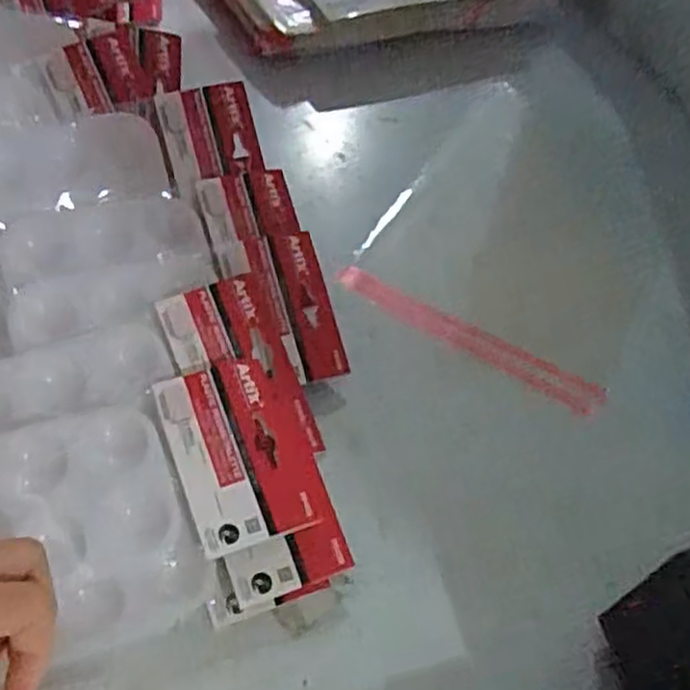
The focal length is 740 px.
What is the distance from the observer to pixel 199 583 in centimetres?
36.4

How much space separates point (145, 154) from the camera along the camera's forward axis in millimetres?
474

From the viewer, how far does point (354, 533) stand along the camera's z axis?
41.7cm

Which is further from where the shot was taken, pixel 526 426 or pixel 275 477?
pixel 526 426

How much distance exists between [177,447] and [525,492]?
0.21 m

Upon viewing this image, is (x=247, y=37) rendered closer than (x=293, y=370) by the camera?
No

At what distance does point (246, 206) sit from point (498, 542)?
26.5cm

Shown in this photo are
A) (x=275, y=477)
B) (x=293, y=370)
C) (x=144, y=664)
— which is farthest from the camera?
(x=293, y=370)

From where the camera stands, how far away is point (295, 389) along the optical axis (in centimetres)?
44.0

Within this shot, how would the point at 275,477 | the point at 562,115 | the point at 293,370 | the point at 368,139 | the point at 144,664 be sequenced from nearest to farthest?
the point at 144,664, the point at 275,477, the point at 293,370, the point at 368,139, the point at 562,115

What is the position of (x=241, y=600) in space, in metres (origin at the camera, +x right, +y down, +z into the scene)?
(-0.053, 0.130, 0.371)

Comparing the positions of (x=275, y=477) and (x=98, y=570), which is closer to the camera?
(x=98, y=570)

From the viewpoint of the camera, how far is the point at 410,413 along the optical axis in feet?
1.53

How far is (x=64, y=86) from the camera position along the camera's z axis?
46.4cm

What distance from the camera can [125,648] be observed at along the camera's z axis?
1.142 feet

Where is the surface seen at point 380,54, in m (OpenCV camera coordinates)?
(0.033, -0.277, 0.705)

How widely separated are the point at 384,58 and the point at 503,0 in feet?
0.41

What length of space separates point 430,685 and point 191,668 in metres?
0.12

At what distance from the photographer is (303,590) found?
380mm

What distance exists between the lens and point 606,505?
444 mm

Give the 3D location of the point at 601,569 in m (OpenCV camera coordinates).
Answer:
(0.143, 0.125, 0.419)

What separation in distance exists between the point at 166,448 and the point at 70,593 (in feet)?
0.27

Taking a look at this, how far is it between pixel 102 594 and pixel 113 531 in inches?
1.15
